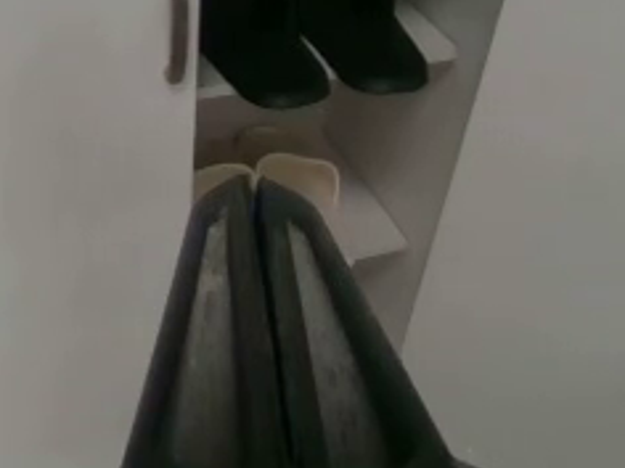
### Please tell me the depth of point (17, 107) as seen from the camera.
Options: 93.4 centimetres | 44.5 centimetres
44.5 centimetres

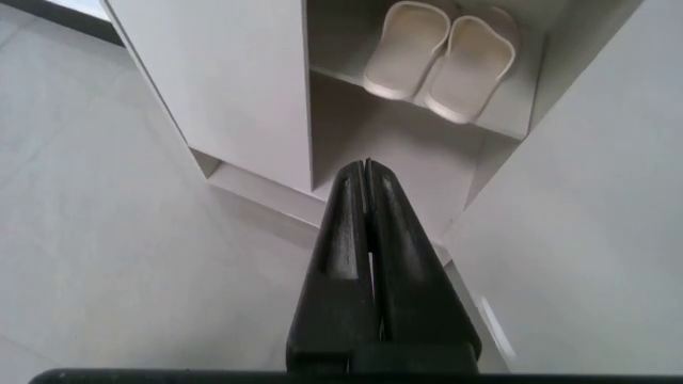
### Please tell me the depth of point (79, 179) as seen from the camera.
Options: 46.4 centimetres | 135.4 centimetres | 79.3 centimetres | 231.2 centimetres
79.3 centimetres

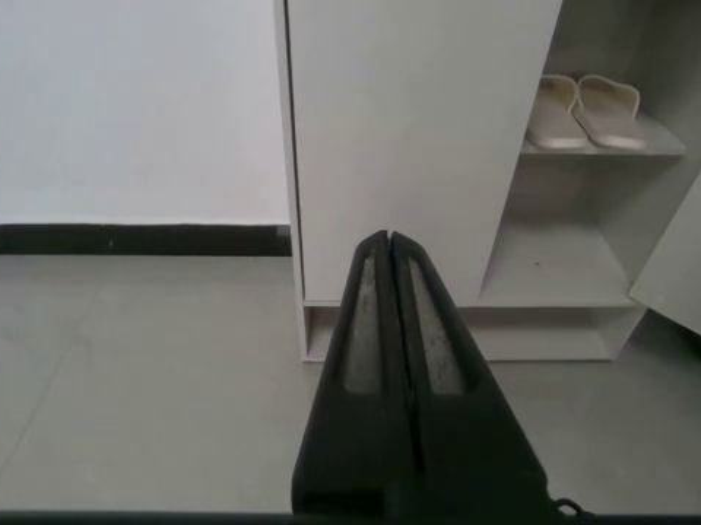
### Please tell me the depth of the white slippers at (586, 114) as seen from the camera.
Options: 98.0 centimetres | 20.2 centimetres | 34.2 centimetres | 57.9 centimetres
57.9 centimetres

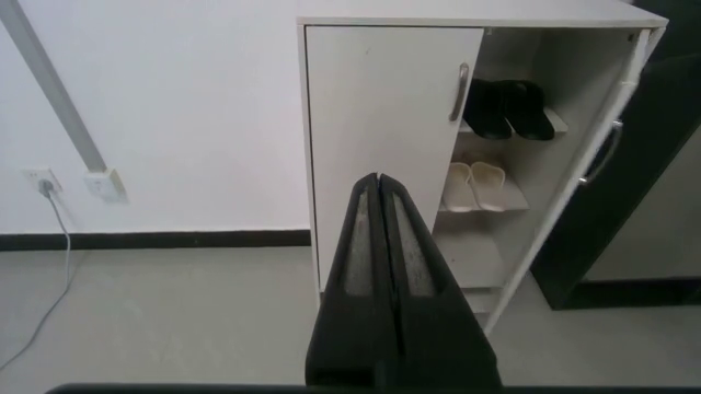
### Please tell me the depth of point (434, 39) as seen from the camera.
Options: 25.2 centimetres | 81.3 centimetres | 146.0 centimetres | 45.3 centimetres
45.3 centimetres

